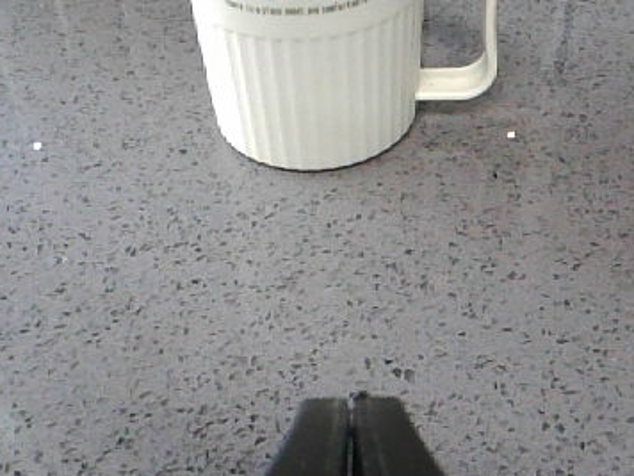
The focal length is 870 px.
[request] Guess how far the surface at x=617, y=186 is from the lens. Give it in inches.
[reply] ~11.7 in.
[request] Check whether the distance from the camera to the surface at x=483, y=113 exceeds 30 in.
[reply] No.
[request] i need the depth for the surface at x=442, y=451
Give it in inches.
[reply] ~8.9 in.
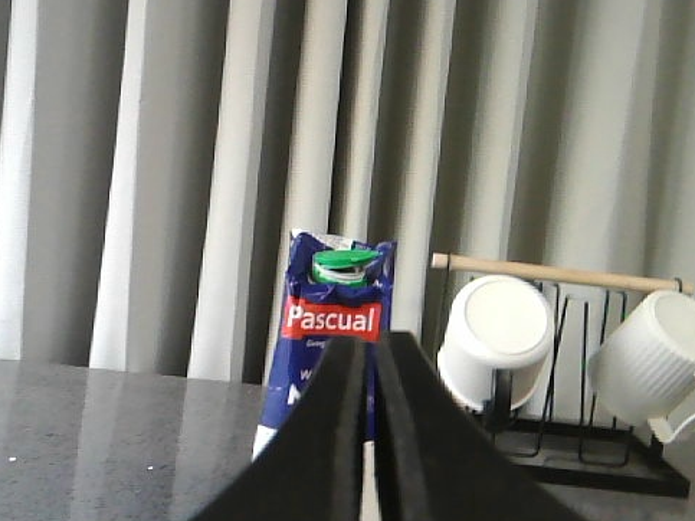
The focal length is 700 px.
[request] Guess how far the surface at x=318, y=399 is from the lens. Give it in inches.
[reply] ~3.7 in.
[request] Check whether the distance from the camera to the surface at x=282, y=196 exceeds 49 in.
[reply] No.
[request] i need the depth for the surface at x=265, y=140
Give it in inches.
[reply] ~30.7 in.
